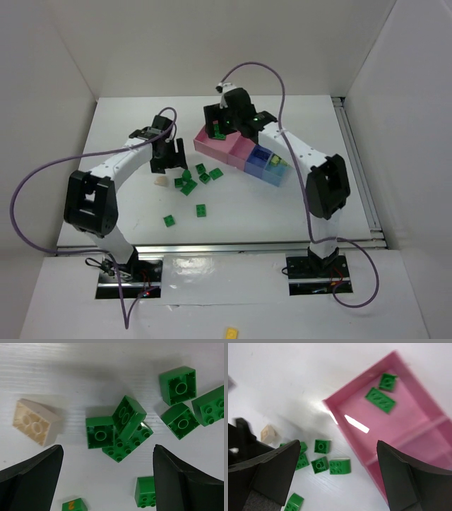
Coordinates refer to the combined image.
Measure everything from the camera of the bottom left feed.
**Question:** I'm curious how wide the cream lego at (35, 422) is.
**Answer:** Approx. 3.6 cm.

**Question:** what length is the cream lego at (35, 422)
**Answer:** Approx. 5.1 cm.

